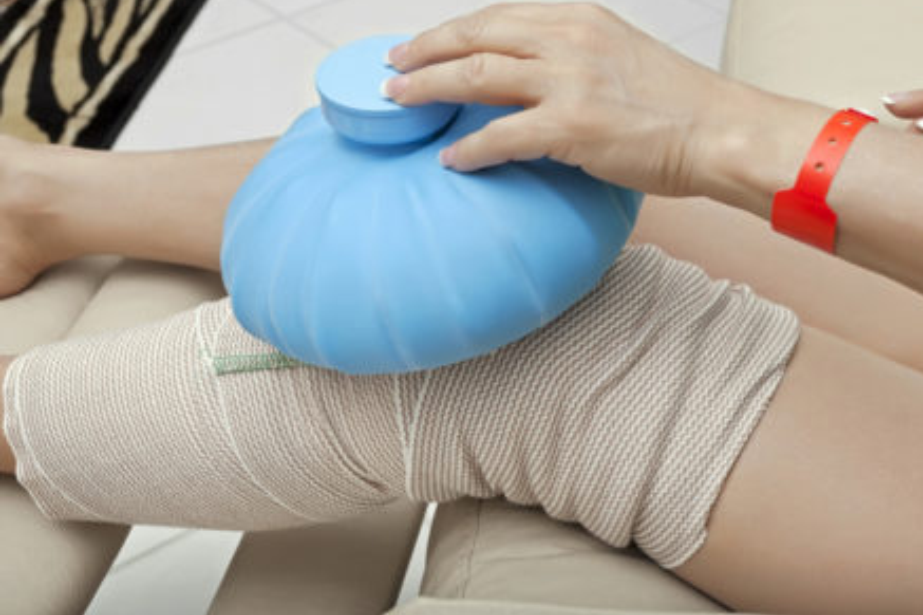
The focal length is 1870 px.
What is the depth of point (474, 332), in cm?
88.8
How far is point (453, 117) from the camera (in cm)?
92.9
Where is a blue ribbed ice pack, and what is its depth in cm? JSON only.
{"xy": [408, 231], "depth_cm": 88.6}
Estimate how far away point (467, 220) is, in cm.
88.7
